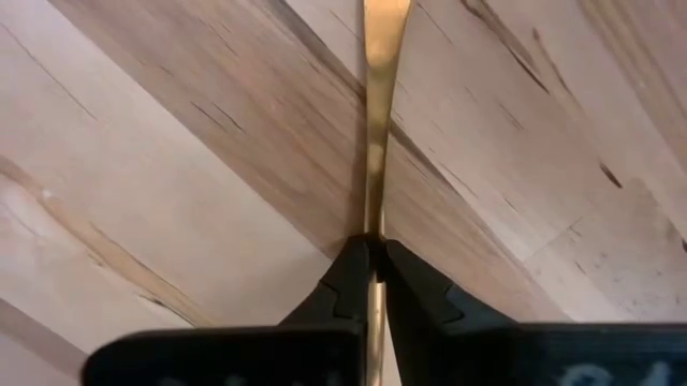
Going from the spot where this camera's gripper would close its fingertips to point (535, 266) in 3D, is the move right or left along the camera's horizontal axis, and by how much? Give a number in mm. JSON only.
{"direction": "right", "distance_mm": 49}

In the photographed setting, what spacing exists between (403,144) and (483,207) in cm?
3.2

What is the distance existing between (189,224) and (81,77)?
0.048 m

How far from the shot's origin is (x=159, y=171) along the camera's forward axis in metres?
0.100

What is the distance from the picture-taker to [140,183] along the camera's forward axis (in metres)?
0.101

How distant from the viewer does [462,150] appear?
10.0 centimetres

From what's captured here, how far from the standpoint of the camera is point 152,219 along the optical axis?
0.104 m

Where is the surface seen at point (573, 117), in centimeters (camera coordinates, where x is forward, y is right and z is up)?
(9.7, 6.3, 2.1)

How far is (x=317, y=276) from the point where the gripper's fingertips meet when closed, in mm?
23

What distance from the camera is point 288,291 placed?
0.113m

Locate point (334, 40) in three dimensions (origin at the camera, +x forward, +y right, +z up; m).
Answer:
(0.090, -0.004, 0.039)

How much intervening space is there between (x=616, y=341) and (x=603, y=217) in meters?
0.089

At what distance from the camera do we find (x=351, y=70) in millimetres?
92

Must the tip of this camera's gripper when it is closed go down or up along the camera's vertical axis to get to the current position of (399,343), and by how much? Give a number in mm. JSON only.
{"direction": "down", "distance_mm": 18}

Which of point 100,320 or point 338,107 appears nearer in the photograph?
point 338,107

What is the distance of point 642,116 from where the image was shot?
0.320 ft

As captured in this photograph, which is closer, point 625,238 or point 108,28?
point 108,28

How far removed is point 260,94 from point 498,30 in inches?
2.55

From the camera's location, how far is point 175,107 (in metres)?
0.094

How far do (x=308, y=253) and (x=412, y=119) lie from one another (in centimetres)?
5.1

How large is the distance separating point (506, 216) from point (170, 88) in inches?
4.06

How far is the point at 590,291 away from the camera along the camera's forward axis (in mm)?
116

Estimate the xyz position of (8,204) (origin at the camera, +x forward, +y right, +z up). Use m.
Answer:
(0.102, -0.101, -0.004)

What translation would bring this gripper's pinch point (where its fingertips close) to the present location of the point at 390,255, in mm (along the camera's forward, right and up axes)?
(-18, 0, 2)
